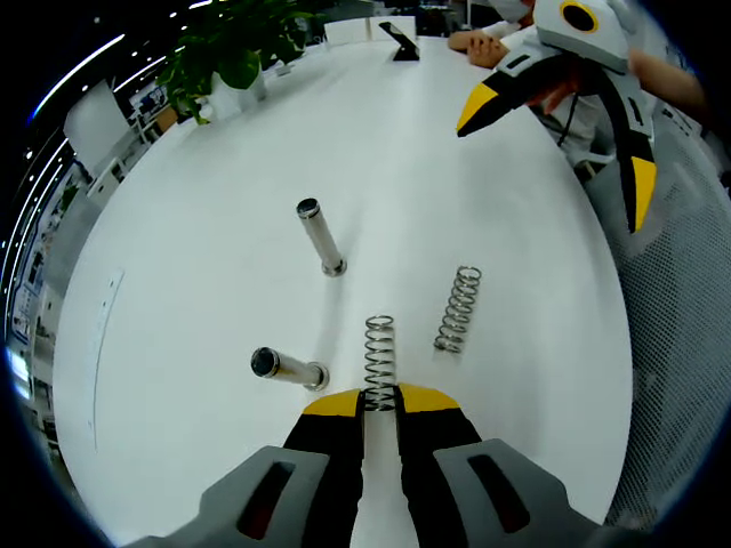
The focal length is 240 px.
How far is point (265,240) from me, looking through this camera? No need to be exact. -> approximately 19 centimetres
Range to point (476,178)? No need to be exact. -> approximately 20 centimetres
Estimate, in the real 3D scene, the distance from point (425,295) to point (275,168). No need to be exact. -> approximately 21 centimetres
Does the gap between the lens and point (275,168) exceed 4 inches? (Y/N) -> Y
